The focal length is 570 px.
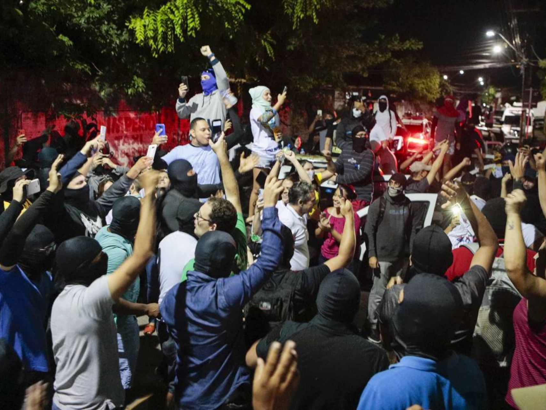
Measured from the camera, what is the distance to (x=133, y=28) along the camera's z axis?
36.6 feet

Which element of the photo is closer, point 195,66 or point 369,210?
point 369,210

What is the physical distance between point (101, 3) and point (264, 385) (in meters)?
10.5

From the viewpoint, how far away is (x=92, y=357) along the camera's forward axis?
3.46 metres

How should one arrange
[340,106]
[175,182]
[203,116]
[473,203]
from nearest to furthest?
[473,203] < [175,182] < [203,116] < [340,106]

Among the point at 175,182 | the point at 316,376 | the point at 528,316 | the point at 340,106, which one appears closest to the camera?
the point at 316,376

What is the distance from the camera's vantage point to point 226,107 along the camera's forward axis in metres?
8.93

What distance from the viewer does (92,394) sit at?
11.4 ft

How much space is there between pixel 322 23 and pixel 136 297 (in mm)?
14576

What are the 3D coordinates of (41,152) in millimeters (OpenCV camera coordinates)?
(-3064, -698, 7577)

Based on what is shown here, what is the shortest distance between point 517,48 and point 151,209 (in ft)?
114

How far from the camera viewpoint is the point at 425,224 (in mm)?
7311

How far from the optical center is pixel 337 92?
2818cm

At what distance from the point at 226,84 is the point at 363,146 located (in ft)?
7.67

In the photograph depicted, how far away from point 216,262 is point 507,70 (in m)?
53.5

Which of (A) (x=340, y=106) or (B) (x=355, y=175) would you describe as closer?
(B) (x=355, y=175)

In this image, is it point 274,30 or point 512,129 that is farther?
point 512,129

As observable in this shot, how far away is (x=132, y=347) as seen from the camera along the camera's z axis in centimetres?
461

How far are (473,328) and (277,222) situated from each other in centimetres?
163

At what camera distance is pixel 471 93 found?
4026 centimetres

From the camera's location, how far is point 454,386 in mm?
2747

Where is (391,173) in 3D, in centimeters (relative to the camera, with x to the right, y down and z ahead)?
(228, -60, 1105)

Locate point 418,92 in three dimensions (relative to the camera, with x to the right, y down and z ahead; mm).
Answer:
(7747, -5999, 30524)
